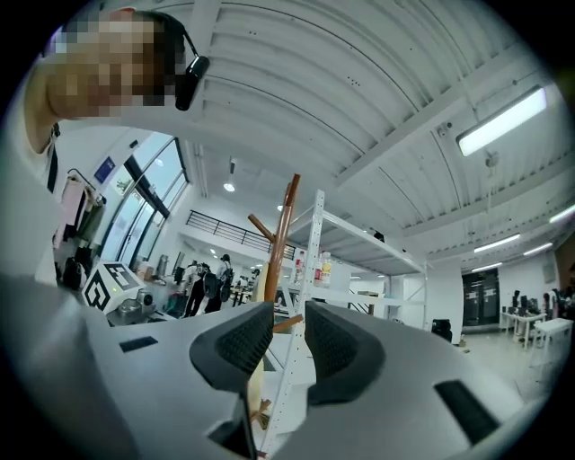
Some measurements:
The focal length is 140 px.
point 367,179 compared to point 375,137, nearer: point 375,137
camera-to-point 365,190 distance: 1.78 m
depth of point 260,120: 1.19 m
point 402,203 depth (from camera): 1.78 m
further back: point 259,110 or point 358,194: point 358,194
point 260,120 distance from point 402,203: 2.33 m
